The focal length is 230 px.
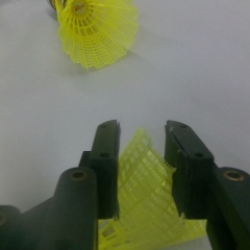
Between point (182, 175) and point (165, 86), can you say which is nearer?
point (182, 175)

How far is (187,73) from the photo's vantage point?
18.7 centimetres

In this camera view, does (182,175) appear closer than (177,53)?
Yes

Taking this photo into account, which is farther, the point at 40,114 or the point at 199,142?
the point at 40,114

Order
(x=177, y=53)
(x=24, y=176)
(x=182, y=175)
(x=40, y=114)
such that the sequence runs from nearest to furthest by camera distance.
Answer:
1. (x=182, y=175)
2. (x=24, y=176)
3. (x=40, y=114)
4. (x=177, y=53)

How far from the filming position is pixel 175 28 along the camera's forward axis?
0.217 m

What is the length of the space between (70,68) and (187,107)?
0.339 feet

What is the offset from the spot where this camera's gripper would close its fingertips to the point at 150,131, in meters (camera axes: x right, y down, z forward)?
(0.011, -0.004, 0.047)

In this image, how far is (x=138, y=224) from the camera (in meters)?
0.103

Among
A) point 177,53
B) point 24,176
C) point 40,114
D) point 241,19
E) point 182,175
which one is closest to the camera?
point 182,175

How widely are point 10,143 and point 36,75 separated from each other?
65 mm

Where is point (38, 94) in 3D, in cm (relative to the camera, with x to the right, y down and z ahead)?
(-7.0, -2.5, 18.0)

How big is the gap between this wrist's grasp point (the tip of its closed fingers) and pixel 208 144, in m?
0.064

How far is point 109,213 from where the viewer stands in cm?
7.9

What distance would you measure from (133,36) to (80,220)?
7.13 inches

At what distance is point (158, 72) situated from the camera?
0.189 m

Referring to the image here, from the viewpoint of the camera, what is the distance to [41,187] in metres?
0.140

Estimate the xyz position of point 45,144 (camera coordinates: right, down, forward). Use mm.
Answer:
(-56, 13, 157)

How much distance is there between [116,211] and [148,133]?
0.083m

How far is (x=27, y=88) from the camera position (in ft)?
0.601

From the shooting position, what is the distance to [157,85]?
181 mm

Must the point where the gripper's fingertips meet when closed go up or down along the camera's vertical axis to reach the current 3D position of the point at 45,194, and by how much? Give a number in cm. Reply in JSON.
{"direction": "down", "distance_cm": 3.4}

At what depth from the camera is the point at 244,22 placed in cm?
21.8

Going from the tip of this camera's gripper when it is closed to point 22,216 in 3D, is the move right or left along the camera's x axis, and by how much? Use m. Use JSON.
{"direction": "left", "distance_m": 0.036}

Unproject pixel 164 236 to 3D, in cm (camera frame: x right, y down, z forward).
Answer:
(1.6, 4.6, 9.4)

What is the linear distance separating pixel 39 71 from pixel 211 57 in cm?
15.0

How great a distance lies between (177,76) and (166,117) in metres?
0.041
